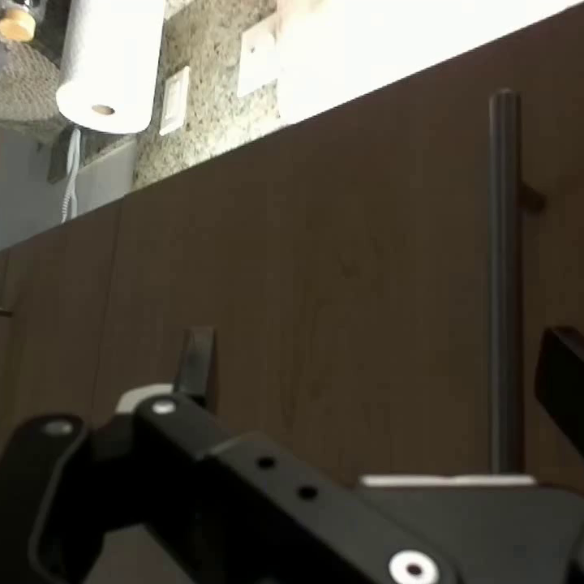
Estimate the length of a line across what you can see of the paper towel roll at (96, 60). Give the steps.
Real size ≈ 15.1 cm
Endpoints: (63, 57), (156, 68)
Apparent size = sqrt((156 - 63)^2 + (68 - 57)^2) = 94 px
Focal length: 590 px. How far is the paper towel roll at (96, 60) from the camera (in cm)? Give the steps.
Depth = focal length * real size / apparent size = 590 * 15.1 / 94 = 94.8 cm
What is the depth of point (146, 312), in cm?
45.7
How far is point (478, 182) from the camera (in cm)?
27.2
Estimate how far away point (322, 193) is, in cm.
34.5
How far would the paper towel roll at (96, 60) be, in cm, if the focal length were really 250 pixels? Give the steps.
Depth = focal length * real size / apparent size = 250 * 15.1 / 94 = 40.2 cm
